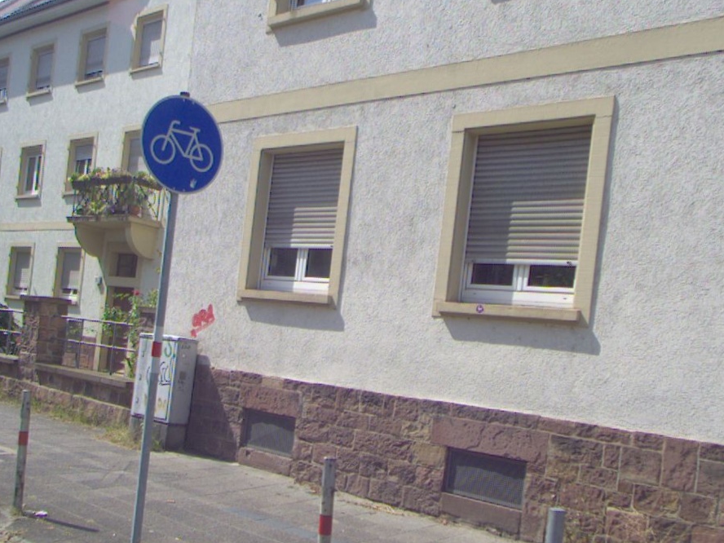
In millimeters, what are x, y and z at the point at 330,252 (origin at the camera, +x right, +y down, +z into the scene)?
(-357, -198, 9023)

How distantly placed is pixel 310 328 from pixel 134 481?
2.35 m

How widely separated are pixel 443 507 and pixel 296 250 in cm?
353

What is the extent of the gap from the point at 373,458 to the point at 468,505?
3.61 ft

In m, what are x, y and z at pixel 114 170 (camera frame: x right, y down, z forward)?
(-6.00, -2.32, 19.61)

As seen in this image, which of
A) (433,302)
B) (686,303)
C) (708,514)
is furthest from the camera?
(433,302)

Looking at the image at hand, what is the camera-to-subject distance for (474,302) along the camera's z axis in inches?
295

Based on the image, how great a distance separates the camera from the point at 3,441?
28.0ft

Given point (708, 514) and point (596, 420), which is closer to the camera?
point (708, 514)

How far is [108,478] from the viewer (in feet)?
24.2

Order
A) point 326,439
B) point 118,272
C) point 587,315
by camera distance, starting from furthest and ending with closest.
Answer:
point 118,272 → point 326,439 → point 587,315

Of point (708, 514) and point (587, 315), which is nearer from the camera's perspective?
point (708, 514)

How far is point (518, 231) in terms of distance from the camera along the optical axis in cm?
729

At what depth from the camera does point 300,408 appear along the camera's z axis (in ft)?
27.2

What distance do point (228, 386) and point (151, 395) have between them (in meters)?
1.05

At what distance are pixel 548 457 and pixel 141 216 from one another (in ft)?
53.2

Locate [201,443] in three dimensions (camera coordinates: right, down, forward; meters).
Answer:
(-1.88, 1.92, 9.17)

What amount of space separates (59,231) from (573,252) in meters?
19.2

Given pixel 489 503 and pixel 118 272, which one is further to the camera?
pixel 118 272

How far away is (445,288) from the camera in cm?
745

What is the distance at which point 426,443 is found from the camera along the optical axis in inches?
287

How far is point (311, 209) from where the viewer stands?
8924 mm

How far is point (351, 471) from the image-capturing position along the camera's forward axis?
25.5 feet
